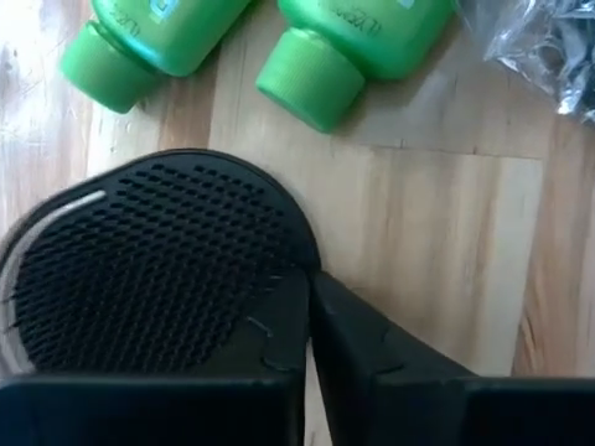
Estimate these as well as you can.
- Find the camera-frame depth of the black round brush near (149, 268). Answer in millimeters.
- Approximately 113 millimeters.
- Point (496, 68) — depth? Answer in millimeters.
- Its depth is about 97 millimeters.
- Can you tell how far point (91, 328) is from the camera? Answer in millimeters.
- Somewhere near 115 millimeters.
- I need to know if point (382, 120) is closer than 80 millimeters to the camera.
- no
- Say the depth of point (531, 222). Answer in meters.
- It's 0.098 meters away.
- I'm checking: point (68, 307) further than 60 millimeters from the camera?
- yes
